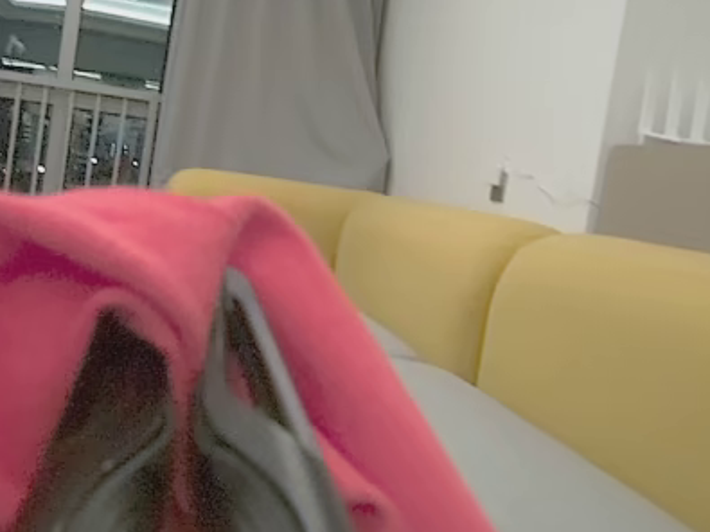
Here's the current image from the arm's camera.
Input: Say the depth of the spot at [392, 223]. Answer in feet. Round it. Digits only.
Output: 9
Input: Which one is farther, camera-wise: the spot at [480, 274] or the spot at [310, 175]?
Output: spot at [310, 175]
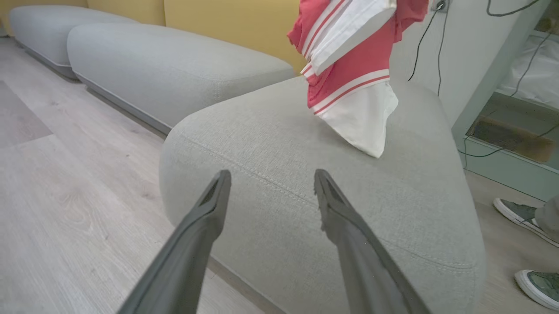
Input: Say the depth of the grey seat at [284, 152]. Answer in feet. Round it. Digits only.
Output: 1
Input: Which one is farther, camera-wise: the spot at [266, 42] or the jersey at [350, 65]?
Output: spot at [266, 42]
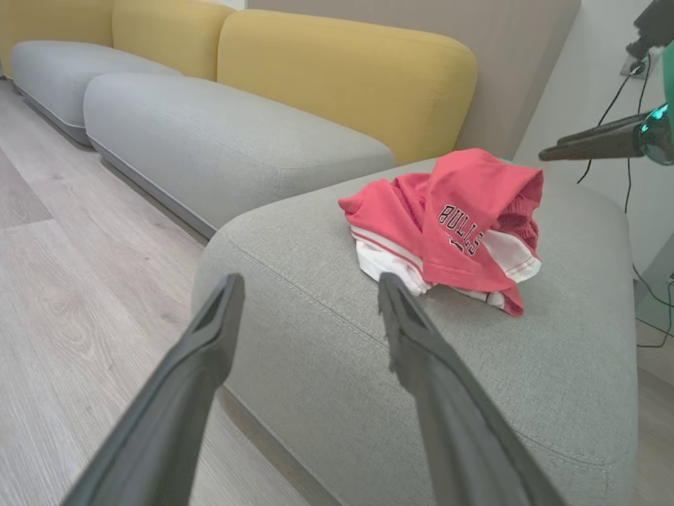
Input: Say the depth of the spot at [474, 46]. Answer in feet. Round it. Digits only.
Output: 4
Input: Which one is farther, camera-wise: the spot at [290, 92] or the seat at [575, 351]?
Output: spot at [290, 92]
